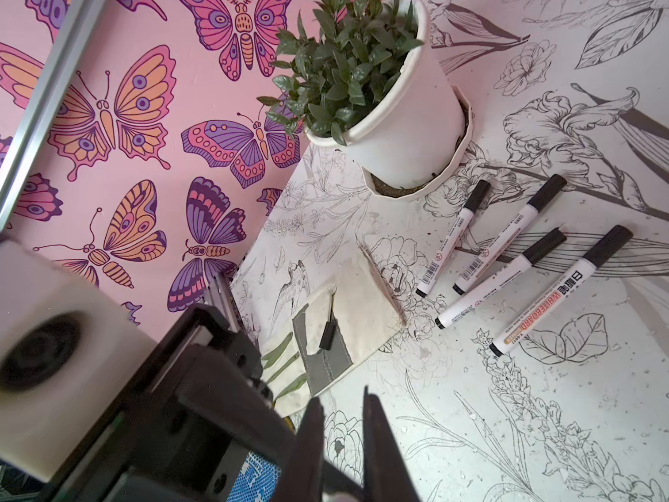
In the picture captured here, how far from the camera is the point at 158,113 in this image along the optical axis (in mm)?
547

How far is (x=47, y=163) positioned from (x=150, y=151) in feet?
0.498

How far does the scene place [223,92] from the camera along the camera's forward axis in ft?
1.898

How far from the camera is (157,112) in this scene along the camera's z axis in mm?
547

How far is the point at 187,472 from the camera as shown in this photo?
0.352 ft

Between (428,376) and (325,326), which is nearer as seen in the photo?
(428,376)

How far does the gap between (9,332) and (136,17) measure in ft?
1.974

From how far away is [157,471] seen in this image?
0.102m

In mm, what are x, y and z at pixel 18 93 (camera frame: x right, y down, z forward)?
(-479, -224, 459)

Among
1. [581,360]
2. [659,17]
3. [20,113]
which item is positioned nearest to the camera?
[581,360]

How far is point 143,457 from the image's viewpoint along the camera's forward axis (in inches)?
4.01

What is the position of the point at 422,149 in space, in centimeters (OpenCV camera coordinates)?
(10.0, -10.7, 33.2)

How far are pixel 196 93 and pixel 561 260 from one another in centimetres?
61.7

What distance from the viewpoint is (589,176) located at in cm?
26.2

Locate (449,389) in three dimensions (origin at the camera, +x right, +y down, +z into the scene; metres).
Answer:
(0.113, 0.127, 0.294)

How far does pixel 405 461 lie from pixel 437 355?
0.102 meters

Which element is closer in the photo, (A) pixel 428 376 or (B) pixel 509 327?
(B) pixel 509 327

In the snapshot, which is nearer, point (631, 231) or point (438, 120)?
point (631, 231)

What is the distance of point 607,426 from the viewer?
212 mm

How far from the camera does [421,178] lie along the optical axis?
370 millimetres

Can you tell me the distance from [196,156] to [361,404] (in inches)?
20.93

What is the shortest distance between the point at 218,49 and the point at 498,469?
688 mm

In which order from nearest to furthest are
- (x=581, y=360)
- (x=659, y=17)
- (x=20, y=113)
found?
(x=581, y=360) → (x=659, y=17) → (x=20, y=113)
